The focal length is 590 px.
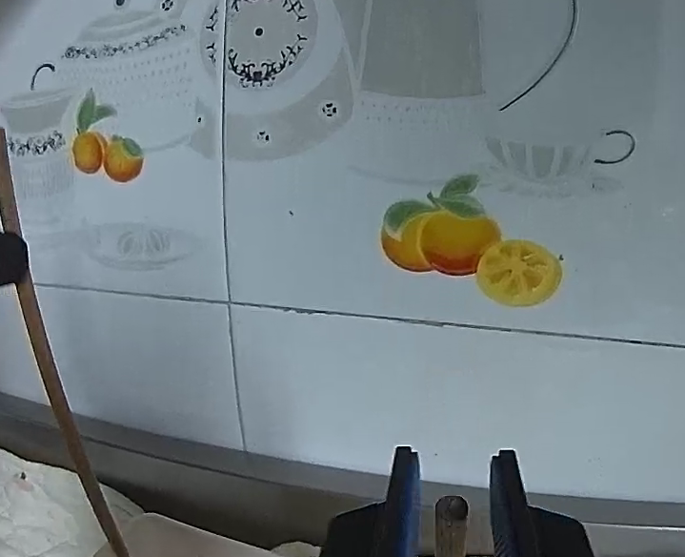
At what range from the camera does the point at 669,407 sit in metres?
0.300

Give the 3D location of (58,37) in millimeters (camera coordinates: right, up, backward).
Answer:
(-210, 172, -362)

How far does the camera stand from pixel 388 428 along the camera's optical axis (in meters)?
0.361

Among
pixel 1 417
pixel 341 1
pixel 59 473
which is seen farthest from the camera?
pixel 1 417

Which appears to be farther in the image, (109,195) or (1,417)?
(1,417)

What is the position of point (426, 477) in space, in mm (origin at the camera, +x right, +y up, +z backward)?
(52, -129, -363)

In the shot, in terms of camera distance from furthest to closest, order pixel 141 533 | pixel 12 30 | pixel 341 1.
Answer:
pixel 12 30 → pixel 341 1 → pixel 141 533

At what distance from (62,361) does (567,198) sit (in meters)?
0.393

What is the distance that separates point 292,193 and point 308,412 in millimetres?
141

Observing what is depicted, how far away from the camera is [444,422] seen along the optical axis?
0.347 meters

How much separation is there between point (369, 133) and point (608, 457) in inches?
9.42

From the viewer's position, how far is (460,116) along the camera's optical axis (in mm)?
297

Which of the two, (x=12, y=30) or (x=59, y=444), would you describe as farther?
(x=59, y=444)

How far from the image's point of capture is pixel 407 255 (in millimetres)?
326

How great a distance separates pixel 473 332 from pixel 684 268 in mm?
124

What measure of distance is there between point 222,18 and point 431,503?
0.325m

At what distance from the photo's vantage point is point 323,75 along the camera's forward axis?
314 millimetres

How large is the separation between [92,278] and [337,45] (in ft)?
0.784

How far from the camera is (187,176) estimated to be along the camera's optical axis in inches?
14.04

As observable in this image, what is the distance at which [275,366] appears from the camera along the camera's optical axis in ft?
1.226

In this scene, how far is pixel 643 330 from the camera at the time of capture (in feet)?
0.964

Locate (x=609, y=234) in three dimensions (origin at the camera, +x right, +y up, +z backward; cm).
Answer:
(14.0, 2.5, -28.7)
